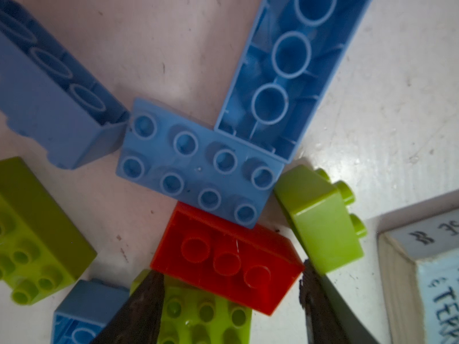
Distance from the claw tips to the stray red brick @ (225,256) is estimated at 0.015 m.
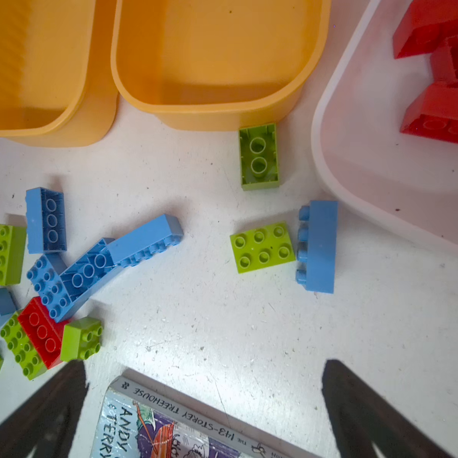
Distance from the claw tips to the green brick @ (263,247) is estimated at 0.134 m.
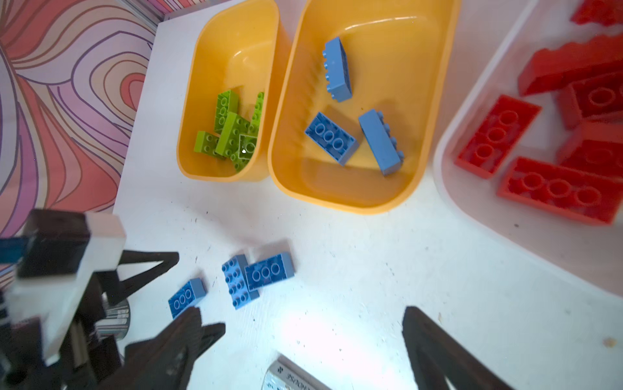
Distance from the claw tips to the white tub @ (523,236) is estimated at 0.224 m.
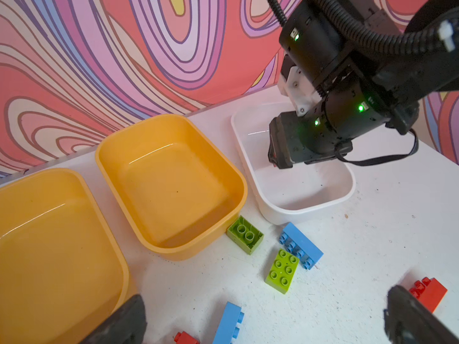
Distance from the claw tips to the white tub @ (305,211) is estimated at 0.223 m.
